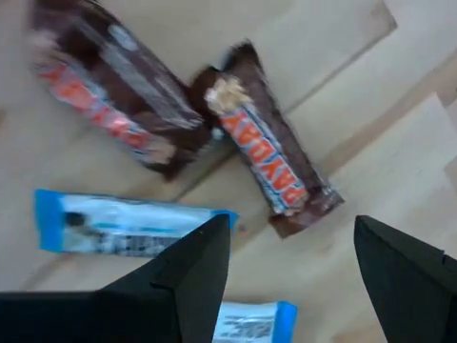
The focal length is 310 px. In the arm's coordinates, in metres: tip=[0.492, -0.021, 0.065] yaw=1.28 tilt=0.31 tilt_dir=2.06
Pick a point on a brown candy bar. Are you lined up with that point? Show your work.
Brown candy bar: pixel (231, 91)
Going straight down, the gripper lands at: (263, 198)
Gap right in the picture: about -0.016 m
Gap up in the picture: about 0.053 m
Picture right, in the arm's axes = (cos(yaw), sin(yaw)) = (cos(1.28), sin(1.28)) = (0.287, 0.958)
Picture up, in the arm's axes = (-sin(yaw), cos(yaw)) = (-0.958, 0.287)
Move = gap right * picture right + gap up * picture up = -0.016 * (0.287, 0.958) + 0.053 * (-0.958, 0.287) = (-0.055, 0.000) m
Goal = tip + move = (0.492, -0.021) + (-0.055, 0.000) = (0.437, -0.021) m
Distance to move = sqrt((-0.055)^2 + 0.000^2) = 0.055 m
Lined up (within 0.02 m)? 0.055 >= 0.02, so no
